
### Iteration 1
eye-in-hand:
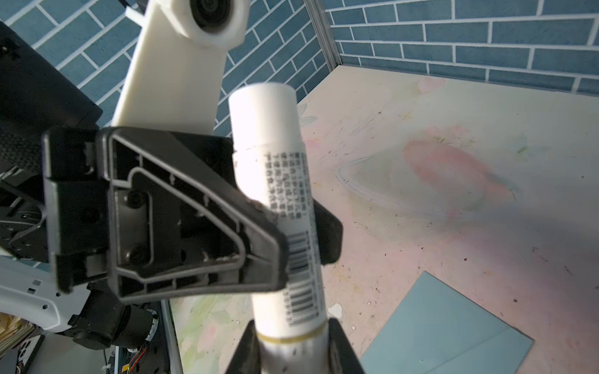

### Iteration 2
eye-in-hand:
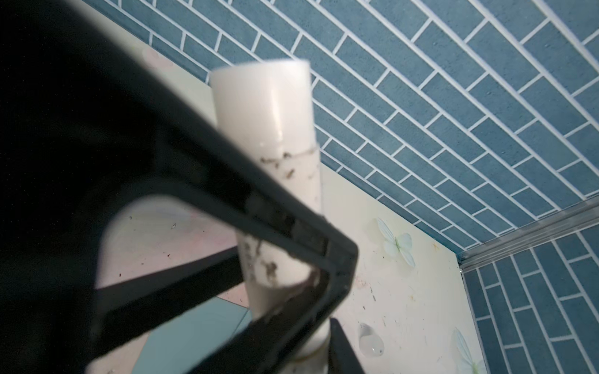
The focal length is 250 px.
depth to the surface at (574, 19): 350 millimetres
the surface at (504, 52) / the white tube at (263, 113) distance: 492 millimetres
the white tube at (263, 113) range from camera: 52 millimetres
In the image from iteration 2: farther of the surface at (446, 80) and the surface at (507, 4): the surface at (446, 80)
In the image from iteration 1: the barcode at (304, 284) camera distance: 79 millimetres
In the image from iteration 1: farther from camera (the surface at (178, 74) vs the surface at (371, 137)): the surface at (371, 137)
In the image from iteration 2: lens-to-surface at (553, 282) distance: 511 millimetres
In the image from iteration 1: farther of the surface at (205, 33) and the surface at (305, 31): the surface at (305, 31)
